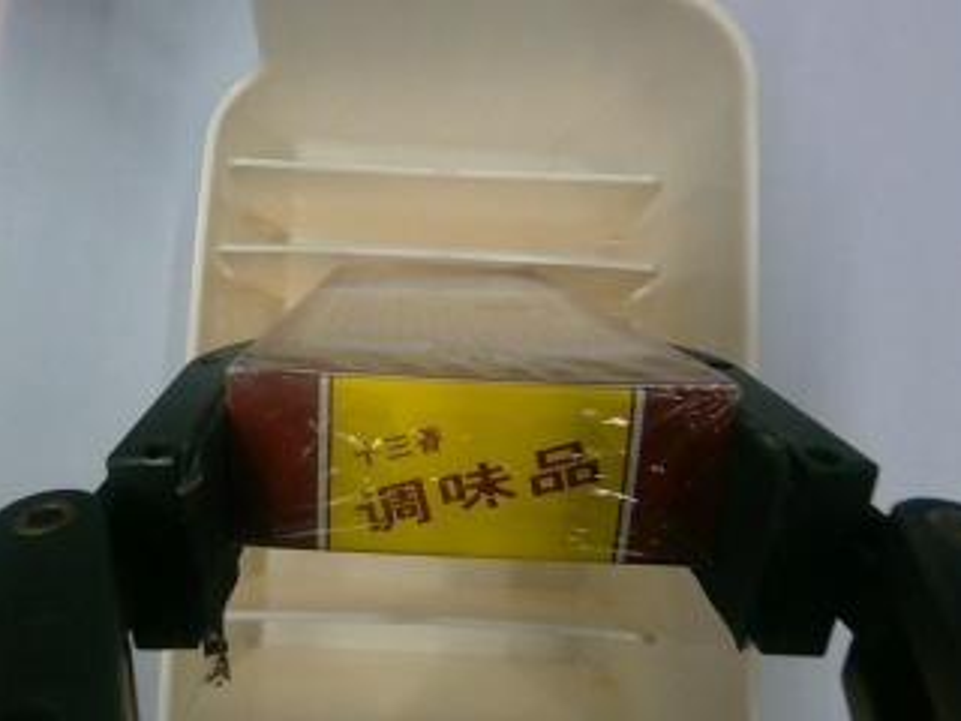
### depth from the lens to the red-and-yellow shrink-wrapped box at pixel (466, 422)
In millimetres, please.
69 mm.

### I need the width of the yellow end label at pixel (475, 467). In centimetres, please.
1.9 cm.

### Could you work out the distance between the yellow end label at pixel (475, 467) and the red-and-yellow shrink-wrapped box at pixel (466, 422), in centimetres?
0.5 cm.

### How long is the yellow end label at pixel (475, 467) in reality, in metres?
0.032 m.

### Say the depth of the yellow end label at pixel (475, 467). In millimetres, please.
70 mm.

